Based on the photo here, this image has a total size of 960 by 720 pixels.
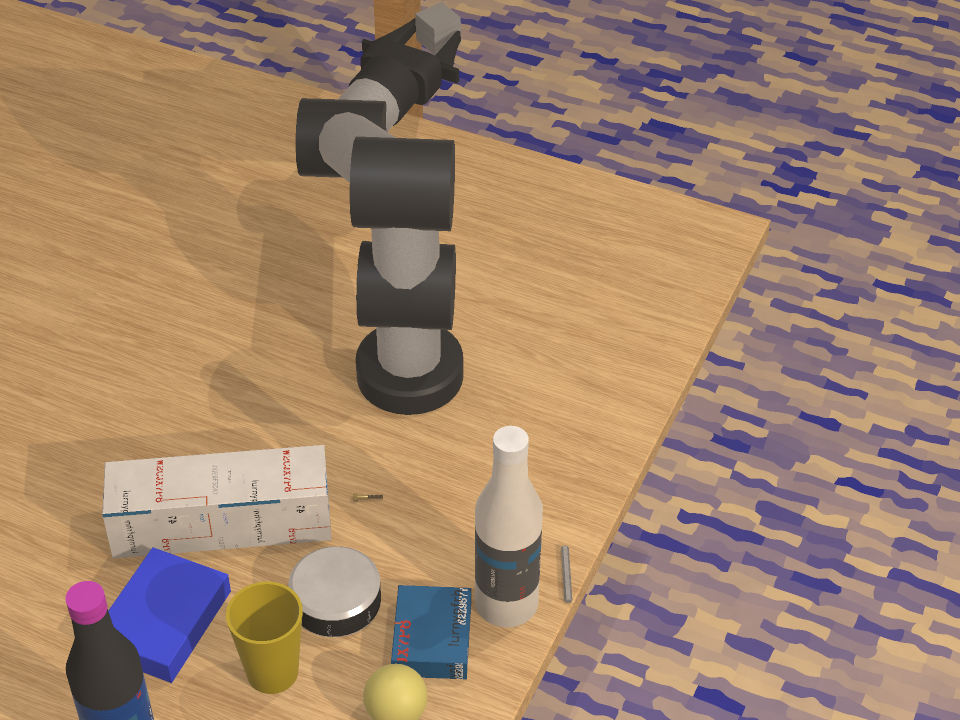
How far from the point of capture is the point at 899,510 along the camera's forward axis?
270.8 centimetres

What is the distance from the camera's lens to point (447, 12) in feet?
6.827

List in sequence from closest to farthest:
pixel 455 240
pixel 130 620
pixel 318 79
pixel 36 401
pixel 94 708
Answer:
pixel 94 708
pixel 130 620
pixel 36 401
pixel 455 240
pixel 318 79

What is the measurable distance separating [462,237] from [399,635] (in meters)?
0.572

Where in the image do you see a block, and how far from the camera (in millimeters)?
[436, 26], 2063 millimeters

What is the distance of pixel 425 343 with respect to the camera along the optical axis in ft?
5.865

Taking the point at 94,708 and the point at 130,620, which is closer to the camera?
the point at 94,708

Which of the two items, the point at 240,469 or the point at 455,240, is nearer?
the point at 240,469

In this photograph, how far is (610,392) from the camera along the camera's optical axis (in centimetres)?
185.0

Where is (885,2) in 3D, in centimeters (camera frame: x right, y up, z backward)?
(83.8, 73.9, -364.5)

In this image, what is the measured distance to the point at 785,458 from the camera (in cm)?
278.0

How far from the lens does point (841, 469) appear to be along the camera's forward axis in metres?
2.765

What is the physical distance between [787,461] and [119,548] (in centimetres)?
137.0

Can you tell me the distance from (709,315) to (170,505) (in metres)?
0.636

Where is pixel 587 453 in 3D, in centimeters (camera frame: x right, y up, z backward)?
(10.9, -9.5, -179.1)

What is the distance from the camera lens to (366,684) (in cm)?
155.0

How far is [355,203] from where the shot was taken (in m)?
1.636

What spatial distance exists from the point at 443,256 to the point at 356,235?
0.305 meters
